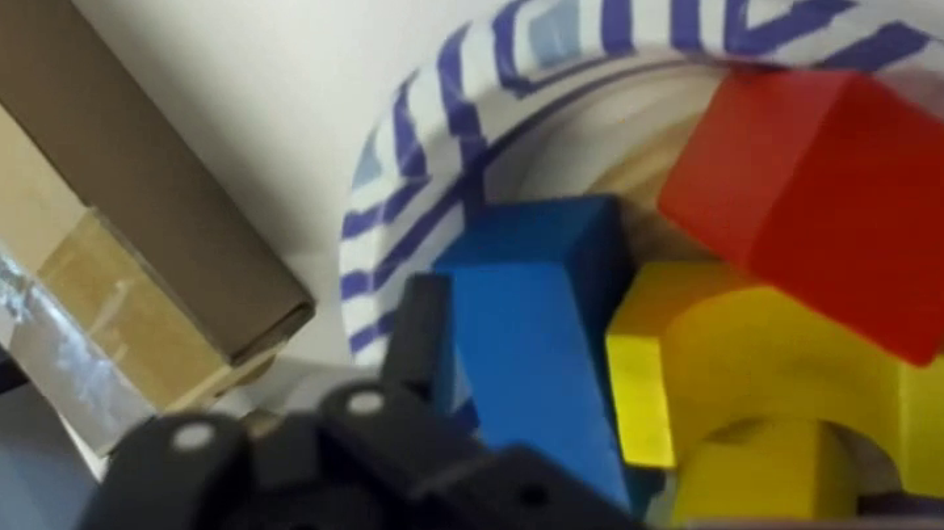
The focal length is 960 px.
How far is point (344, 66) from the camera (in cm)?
25.4
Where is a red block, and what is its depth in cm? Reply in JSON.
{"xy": [831, 188], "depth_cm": 13.6}
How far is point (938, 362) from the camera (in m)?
0.157
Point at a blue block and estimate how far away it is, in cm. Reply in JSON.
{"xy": [540, 270], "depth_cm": 18.5}
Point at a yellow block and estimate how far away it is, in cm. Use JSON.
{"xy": [726, 356], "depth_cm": 17.8}
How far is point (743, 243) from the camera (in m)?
0.139
